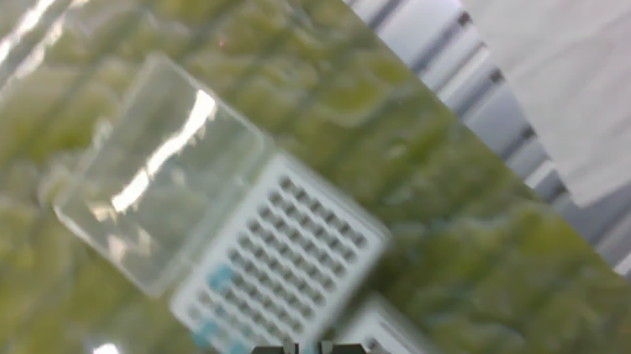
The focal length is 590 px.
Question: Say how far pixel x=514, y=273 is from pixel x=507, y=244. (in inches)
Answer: approx. 0.7 in

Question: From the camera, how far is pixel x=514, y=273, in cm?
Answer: approx. 37.3 cm

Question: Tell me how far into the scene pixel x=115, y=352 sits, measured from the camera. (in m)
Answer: approx. 0.392 m

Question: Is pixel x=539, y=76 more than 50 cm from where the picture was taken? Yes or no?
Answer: no

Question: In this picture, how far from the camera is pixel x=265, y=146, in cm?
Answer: approx. 37.8 cm

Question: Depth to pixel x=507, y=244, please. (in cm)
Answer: approx. 37.2 cm

